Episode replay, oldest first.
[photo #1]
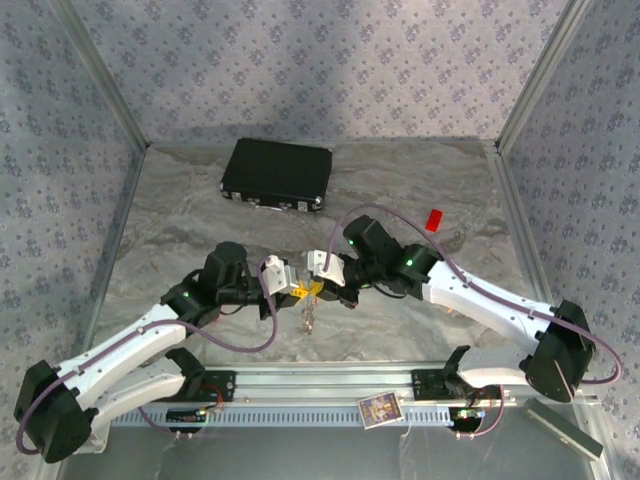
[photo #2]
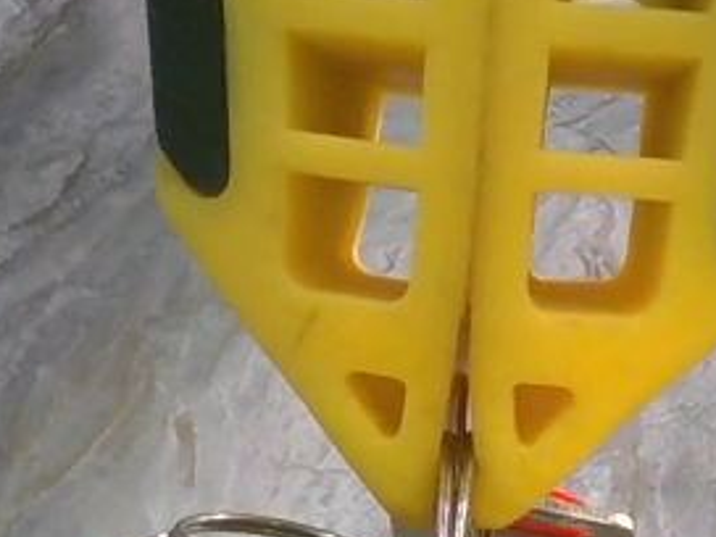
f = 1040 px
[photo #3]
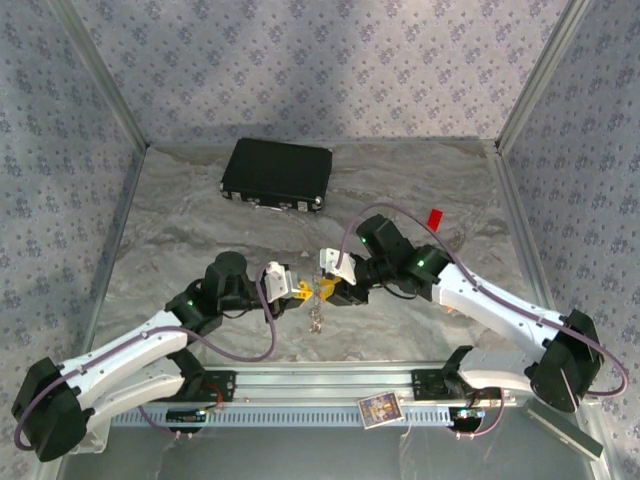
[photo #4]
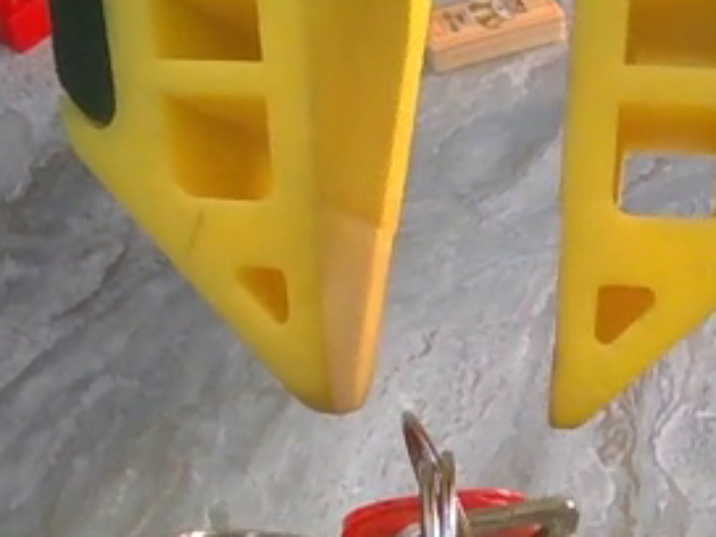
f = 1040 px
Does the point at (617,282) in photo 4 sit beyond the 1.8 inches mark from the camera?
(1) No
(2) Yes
2

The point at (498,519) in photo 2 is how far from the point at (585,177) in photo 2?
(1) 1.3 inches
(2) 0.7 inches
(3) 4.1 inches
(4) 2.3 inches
1

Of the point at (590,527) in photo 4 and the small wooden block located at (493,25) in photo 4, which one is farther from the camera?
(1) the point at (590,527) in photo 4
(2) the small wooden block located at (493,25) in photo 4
2

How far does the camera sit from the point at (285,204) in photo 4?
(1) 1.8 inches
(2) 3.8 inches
2

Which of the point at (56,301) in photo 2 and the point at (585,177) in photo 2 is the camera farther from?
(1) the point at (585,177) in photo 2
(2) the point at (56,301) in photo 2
2

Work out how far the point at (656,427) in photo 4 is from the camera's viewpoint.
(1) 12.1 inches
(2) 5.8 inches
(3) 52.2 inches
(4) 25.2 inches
1

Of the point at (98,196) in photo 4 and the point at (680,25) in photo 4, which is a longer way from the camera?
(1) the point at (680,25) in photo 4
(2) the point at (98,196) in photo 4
2

